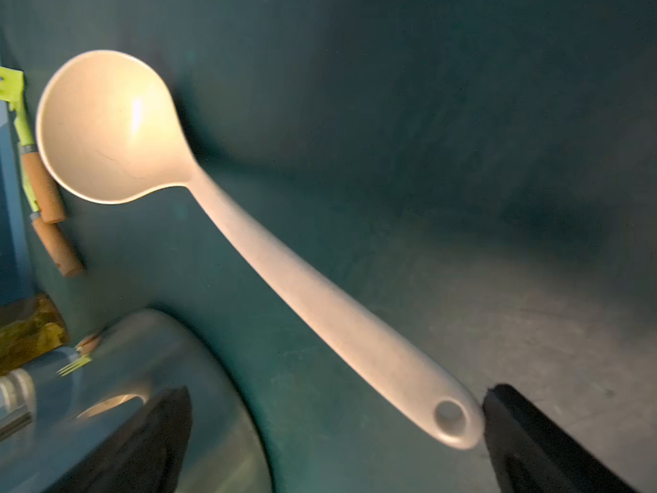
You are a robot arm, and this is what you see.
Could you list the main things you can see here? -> A ladle, wooden-handled tools, a shiny metal object, dark gripper fingers
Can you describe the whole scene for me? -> A pale cream ladle lies diagonally across a dark blue-green surface, with the end of its handle next to a dark gripper finger. On the left are some green tools with wooden handles, and a shiny, curved metal object reflects its surroundings at the lower left. Dark gripper fingers reach in from the bottom edge.
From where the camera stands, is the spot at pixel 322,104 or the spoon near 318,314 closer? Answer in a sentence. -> Comparing the spot at pixel 322,104 with the spoon near 318,314, the nearer to the camera is the spoon near 318,314.
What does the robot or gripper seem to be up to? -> It seems to be reaching for or handling the ladle by the end of its handle.
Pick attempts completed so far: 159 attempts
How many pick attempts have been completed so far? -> So far, 159 pick attempts have been completed.
